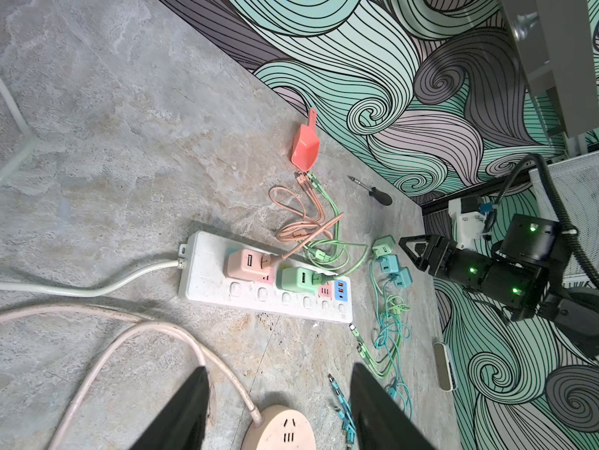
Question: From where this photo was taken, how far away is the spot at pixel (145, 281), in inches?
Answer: 10.5

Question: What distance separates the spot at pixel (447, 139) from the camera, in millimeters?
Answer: 700

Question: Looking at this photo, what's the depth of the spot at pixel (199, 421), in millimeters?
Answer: 77

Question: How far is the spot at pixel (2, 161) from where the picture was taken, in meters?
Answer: 0.213

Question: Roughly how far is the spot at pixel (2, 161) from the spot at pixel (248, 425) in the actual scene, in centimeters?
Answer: 36.7

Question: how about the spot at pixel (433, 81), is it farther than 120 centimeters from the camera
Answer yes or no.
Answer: no

